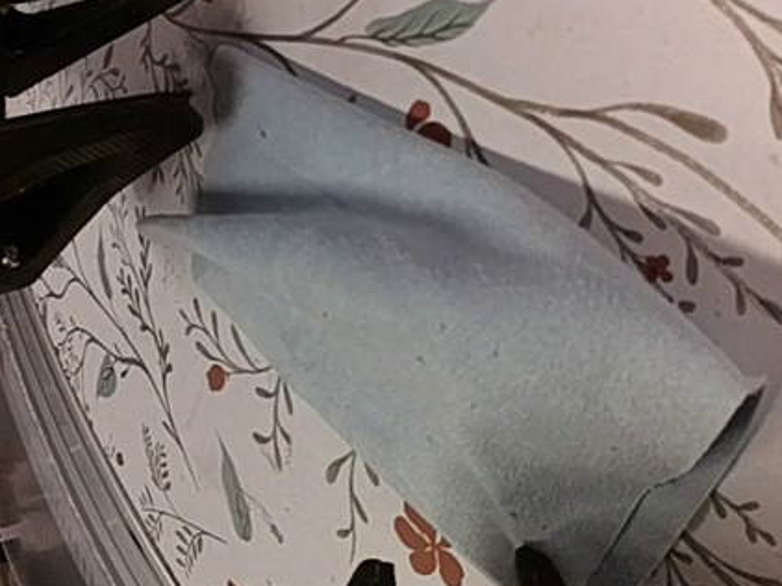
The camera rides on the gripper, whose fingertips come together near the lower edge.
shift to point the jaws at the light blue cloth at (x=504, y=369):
right: 0.3 inches / up: 1.3 inches
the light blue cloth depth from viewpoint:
3.7 inches
